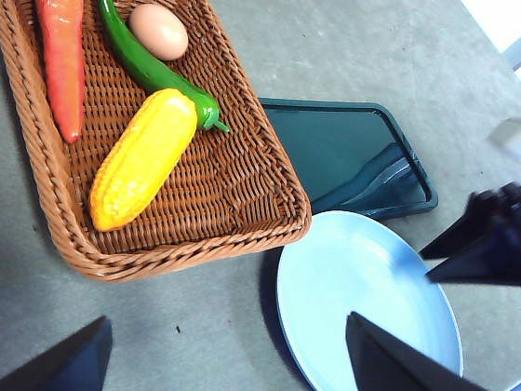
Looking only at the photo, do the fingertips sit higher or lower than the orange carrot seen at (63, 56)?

lower

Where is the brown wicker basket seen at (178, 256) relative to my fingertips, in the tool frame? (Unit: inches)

left by 1.3 inches / down by 1.7 inches / forward by 5.4 inches

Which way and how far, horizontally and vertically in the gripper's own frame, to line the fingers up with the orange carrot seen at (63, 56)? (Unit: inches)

left by 5.1 inches / up by 3.0 inches

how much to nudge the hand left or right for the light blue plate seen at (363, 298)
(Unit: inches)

right by 5.0 inches

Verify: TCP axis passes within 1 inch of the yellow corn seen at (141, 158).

nope

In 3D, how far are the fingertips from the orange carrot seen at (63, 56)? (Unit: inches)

around 11.4 inches

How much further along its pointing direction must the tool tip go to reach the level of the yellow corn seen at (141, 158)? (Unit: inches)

around 7.6 inches

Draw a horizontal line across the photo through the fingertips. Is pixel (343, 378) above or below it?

below

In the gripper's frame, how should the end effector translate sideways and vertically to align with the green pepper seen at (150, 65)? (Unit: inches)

left by 2.9 inches / up by 2.8 inches

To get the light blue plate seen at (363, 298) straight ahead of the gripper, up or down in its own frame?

down

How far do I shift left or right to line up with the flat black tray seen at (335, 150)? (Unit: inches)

right by 4.8 inches

